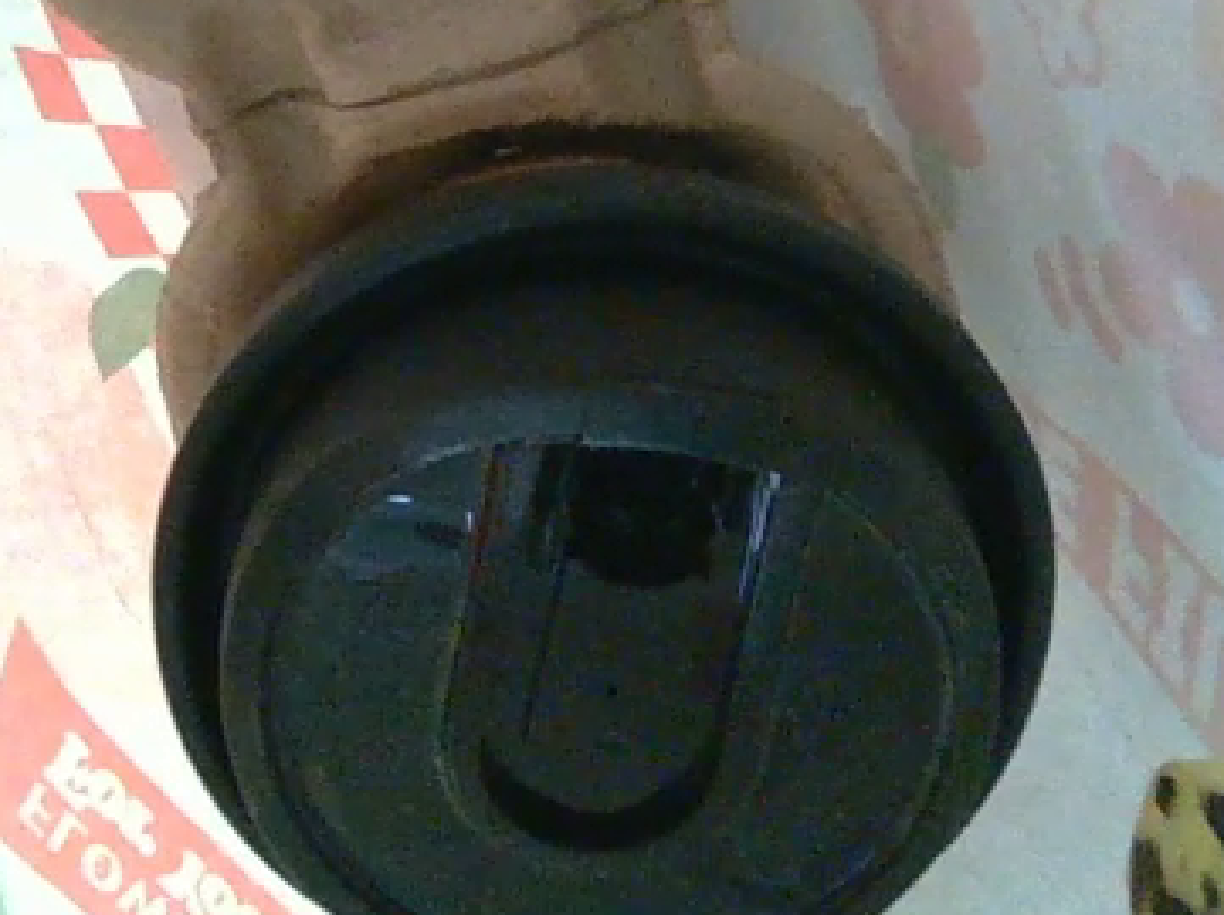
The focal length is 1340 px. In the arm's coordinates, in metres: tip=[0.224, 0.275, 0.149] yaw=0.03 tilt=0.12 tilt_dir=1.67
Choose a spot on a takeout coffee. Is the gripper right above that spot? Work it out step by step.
Takeout coffee: pixel (608, 581)
Going straight down, the gripper lands at: (473, 621)
Gap right in the image ~ 0.011 m
Gap up in the image ~ 0.005 m
Image right, in the arm's axes = (cos(yaw), sin(yaw)) = (cos(0.03), sin(0.03)) = (1.000, 0.030)
Image up, in the arm's axes = (-sin(yaw), cos(yaw)) = (-0.030, 1.000)
Move = gap right * image right + gap up * image up = 0.011 * (1.000, 0.030) + 0.005 * (-0.030, 1.000) = (0.011, 0.005) m
Goal = tip + move = (0.224, 0.275) + (0.011, 0.005) = (0.235, 0.280) m
Distance to move = sqrt(0.011**2 + 0.005**2) = 0.012 m
Lined up (within 0.02 m)? 0.012 < 0.02, so yes
